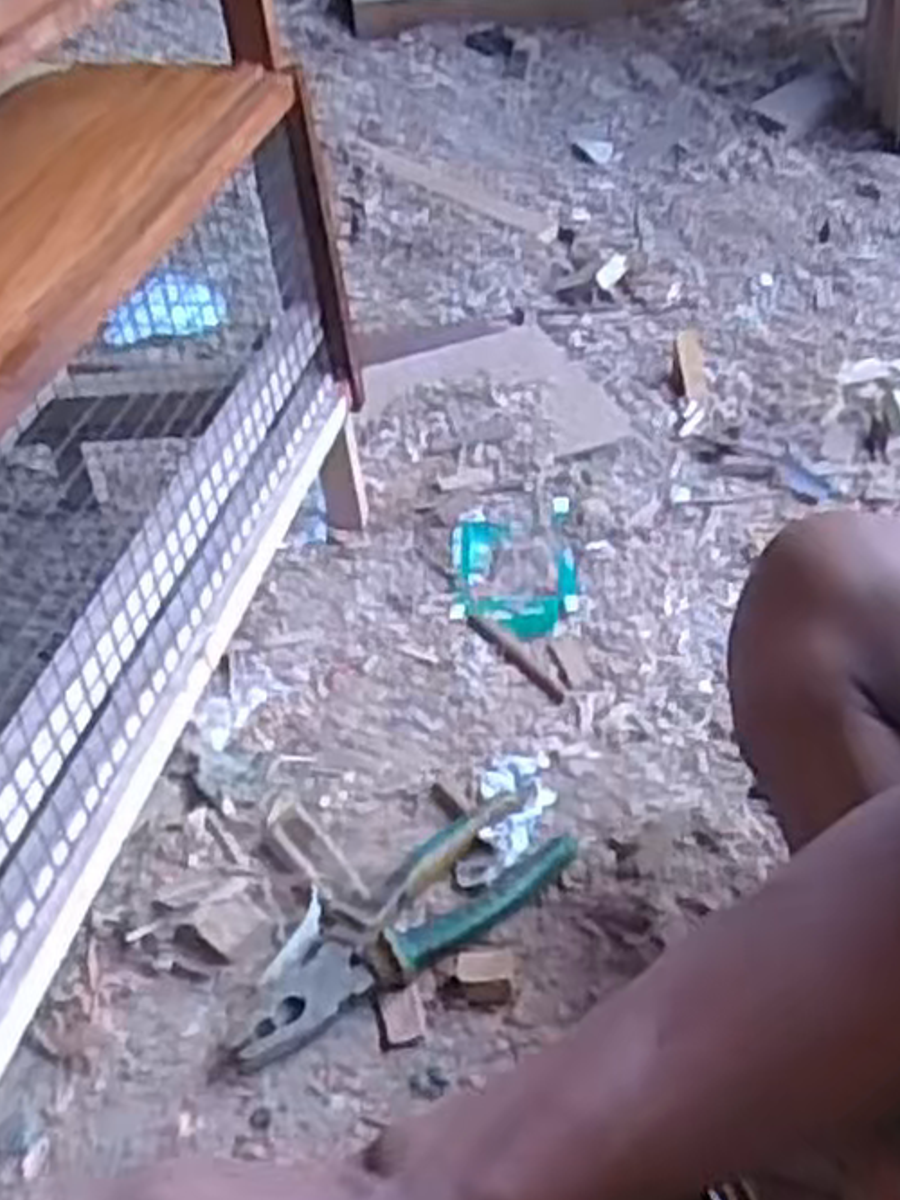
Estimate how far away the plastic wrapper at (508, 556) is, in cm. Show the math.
Edges: (522, 503), (522, 639)
Actual span across the view ~ 9.0 cm
Span in the image = 639 - 503 = 136 px
Focal length ~ 1380 px
Distance = focal length * actual span / span in the image = 1380 * 9.0 / 136 = 91.3 cm
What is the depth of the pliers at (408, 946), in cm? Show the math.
Edges: (222, 1057), (574, 841)
Actual span across the view ~ 20.3 cm
Span in the image = sqrt((574 - 222)**2 + (1057 - 841)**2) = 413 px
Distance = focal length * actual span / span in the image = 1380 * 20.3 / 413 = 67.8 cm
